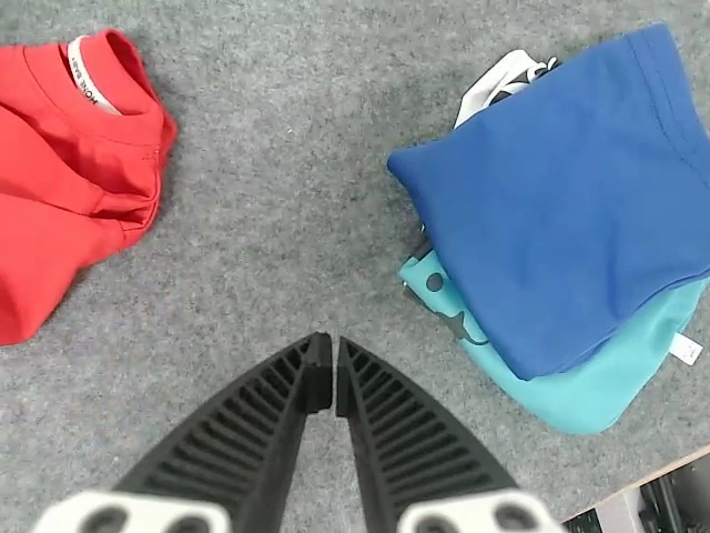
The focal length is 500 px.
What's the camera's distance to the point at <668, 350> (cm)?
28.3 centimeters.
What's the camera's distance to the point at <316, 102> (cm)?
29.9 centimeters.
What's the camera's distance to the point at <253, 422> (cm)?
9.8 centimeters.
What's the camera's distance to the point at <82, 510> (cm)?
6.9 centimeters.
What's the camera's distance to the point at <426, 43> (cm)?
31.7 centimeters.
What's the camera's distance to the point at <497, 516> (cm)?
7.4 centimeters.
